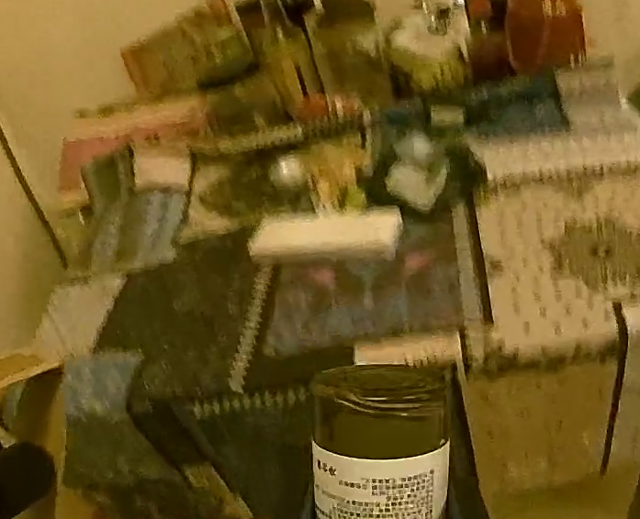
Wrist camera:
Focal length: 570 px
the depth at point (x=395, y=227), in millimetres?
By my estimate, point (x=395, y=227) is 545 millimeters from the camera.

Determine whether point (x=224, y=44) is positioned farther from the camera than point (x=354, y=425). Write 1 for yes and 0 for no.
1

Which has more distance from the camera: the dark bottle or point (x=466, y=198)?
Seen from the camera, of point (x=466, y=198) and the dark bottle the further one is point (x=466, y=198).

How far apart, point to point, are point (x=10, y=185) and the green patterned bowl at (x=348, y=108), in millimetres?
I can't answer that: there isn't a green patterned bowl in the photo.

